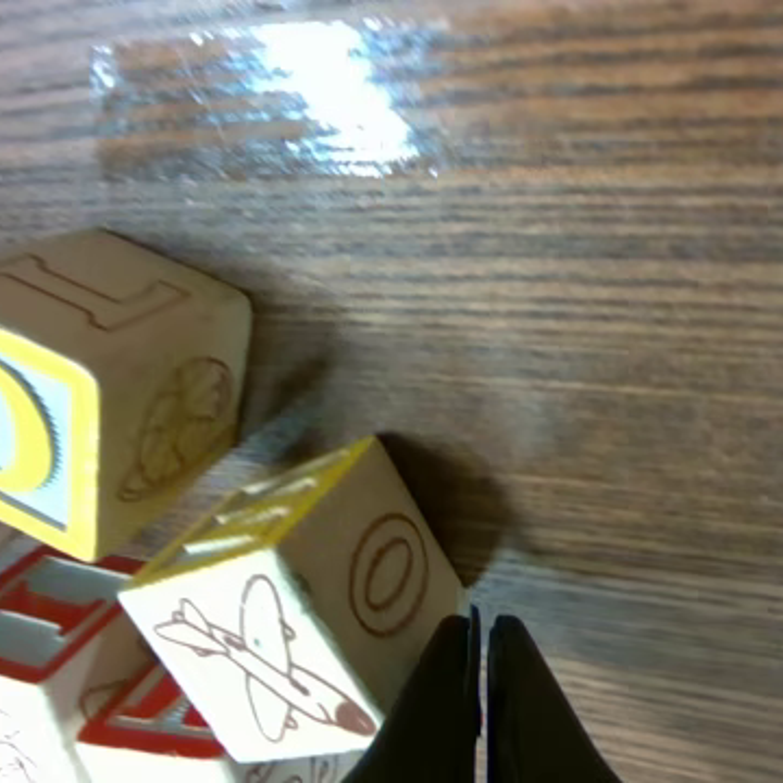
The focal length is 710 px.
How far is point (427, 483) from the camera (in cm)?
10.6
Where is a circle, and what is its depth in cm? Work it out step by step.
Location: (390, 568)
Opposite edges: (389, 514), (389, 636)
Apparent size = 636 − 514 = 122 px
True size ≈ 1.6 cm
Depth = focal length × true size / apparent size = 710 × 1.6 / 122 = 9.3 cm
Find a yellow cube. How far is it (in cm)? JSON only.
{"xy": [70, 344], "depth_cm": 7.9}
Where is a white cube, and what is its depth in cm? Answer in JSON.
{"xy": [288, 605], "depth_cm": 8.1}
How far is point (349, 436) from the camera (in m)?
0.11
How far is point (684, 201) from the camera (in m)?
0.08
